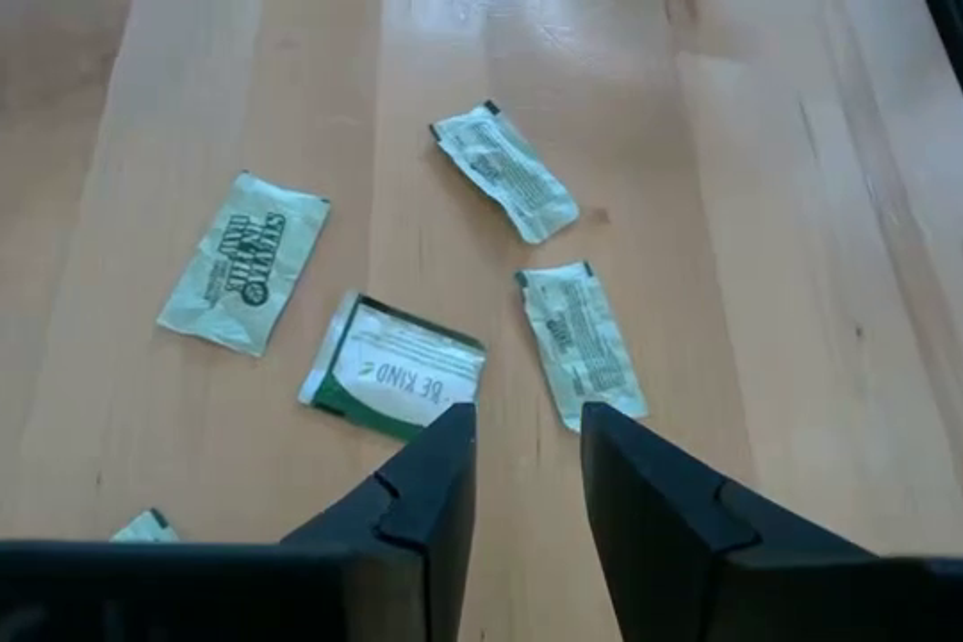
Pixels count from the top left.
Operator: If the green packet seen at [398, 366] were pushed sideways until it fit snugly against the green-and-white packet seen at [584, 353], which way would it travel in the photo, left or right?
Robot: right
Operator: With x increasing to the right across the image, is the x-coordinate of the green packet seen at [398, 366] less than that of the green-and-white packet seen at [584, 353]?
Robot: yes
